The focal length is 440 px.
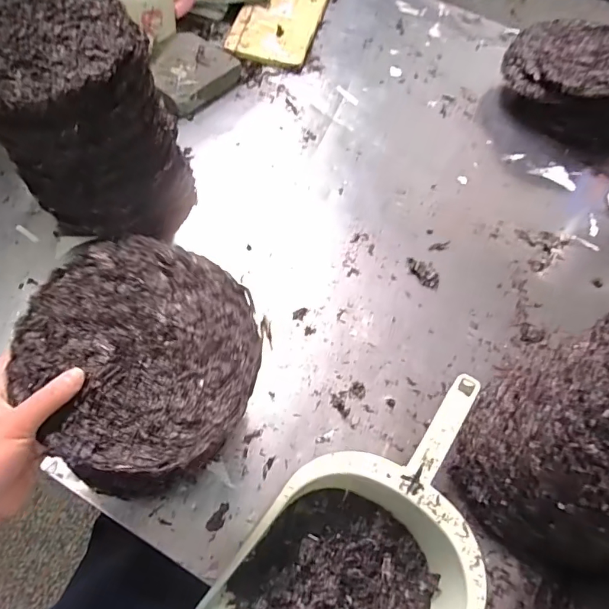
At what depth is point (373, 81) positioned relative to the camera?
0.867 m

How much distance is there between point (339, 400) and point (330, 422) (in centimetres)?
3.2

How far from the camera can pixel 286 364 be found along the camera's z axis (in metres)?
0.573

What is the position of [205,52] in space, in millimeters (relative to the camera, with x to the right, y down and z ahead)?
(-178, -443, 805)

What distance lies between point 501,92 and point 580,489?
77.5 cm

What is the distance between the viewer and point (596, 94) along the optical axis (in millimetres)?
770

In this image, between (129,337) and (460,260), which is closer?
(129,337)

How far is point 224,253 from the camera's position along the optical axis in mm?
637

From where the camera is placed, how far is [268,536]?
46.0cm

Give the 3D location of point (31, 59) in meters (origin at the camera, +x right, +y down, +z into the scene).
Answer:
(-0.300, -0.267, 0.480)

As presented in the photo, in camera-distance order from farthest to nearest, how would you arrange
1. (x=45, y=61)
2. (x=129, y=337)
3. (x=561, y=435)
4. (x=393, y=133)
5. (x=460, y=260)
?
(x=393, y=133) → (x=460, y=260) → (x=45, y=61) → (x=561, y=435) → (x=129, y=337)

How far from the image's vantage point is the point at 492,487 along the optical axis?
0.479 m

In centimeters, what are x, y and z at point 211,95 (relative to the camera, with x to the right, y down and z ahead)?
(-16.5, -36.1, 78.7)

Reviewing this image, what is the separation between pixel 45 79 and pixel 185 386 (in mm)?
377

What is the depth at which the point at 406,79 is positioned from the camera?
882 millimetres

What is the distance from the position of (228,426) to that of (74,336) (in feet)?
0.498

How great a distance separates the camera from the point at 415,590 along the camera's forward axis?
1.464ft

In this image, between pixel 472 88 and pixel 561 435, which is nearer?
pixel 561 435

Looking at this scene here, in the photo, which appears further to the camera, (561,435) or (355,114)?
(355,114)

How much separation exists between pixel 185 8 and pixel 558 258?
2.606 ft

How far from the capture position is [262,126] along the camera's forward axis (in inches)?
30.61

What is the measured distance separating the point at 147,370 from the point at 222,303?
0.084 meters

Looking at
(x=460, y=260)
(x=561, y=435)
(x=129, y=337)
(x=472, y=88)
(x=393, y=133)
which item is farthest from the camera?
(x=472, y=88)
